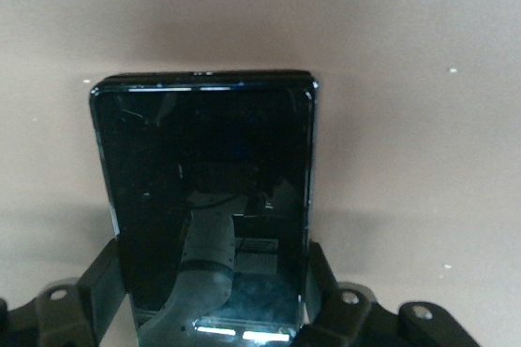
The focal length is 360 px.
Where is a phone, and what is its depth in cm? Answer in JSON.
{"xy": [207, 151], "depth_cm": 11.7}
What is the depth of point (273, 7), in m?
0.110
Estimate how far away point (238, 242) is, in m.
0.129
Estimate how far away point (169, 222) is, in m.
0.129
